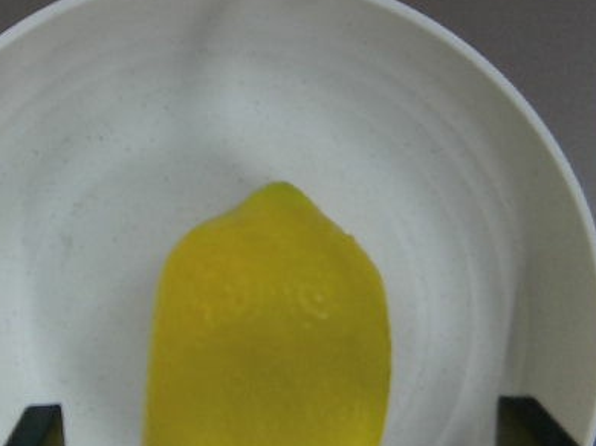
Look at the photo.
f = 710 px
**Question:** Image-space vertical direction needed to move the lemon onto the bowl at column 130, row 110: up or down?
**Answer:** up

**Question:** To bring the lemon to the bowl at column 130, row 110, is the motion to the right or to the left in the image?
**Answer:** left

